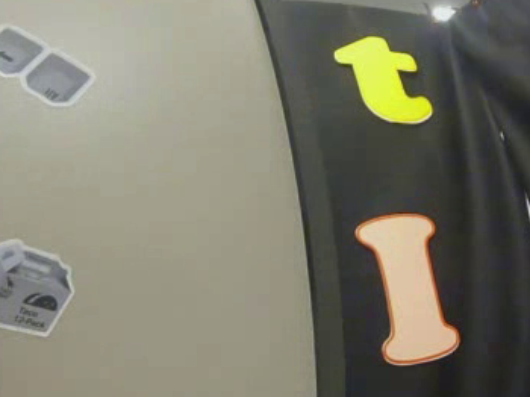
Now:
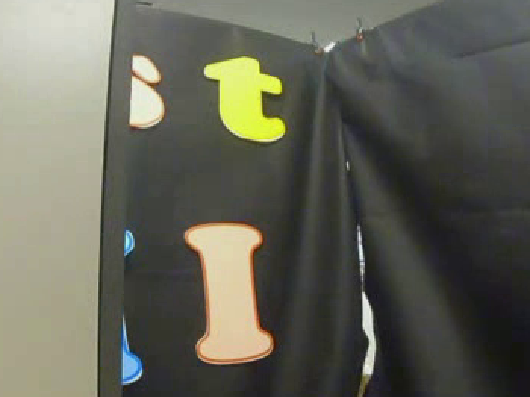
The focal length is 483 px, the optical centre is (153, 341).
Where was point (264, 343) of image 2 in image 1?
[449, 338]
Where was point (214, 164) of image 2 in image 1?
[368, 153]
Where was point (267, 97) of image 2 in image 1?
[404, 76]
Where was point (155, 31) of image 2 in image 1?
[274, 19]
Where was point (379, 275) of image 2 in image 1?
out of view
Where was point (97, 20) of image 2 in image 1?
[240, 7]
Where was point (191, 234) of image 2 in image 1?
[362, 230]
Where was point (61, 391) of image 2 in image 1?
out of view
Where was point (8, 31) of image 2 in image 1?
[146, 32]
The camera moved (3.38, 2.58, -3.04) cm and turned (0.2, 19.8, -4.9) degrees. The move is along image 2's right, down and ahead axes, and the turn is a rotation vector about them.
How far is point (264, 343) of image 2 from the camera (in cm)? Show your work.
Same point in image 1: (449, 338)
Lens distortion: too large to triangulate
Depth by eye: about 97.0 cm
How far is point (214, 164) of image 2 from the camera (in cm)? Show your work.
Same point in image 1: (368, 153)
Lens distortion: too large to triangulate
Depth by eye: about 93.0 cm
